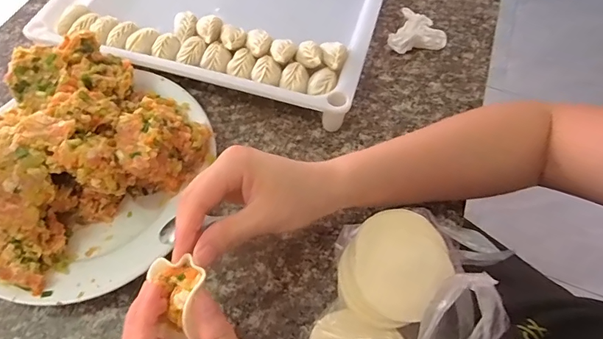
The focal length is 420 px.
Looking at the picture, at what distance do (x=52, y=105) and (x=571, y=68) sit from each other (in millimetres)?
1734

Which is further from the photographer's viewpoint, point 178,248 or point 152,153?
point 152,153

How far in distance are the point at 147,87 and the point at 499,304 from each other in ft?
1.24

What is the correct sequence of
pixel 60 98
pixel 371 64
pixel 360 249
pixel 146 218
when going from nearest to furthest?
pixel 360 249, pixel 60 98, pixel 146 218, pixel 371 64

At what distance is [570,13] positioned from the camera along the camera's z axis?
1.61m

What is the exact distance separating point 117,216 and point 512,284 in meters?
0.44

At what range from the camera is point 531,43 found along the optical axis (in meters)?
1.62

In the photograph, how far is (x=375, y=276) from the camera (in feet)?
0.98

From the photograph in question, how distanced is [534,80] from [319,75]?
1.43 metres

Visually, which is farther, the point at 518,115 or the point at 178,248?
the point at 518,115

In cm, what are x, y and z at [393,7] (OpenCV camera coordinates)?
(11.6, -20.8, 54.0)

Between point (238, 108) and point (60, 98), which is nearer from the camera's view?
point (60, 98)

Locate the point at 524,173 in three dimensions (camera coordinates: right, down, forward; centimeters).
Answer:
(18.0, 0.2, 36.4)

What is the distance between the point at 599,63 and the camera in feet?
5.17

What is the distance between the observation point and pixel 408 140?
1.143ft

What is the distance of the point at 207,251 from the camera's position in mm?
260

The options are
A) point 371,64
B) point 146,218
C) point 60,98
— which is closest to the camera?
point 60,98

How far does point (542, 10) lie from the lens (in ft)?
5.36

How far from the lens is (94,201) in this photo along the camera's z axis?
35.5 cm

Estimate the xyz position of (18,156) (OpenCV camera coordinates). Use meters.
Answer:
(-0.219, -0.010, 0.302)

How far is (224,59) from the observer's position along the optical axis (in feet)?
1.42

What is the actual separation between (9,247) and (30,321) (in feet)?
0.22

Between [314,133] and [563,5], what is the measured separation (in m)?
1.61
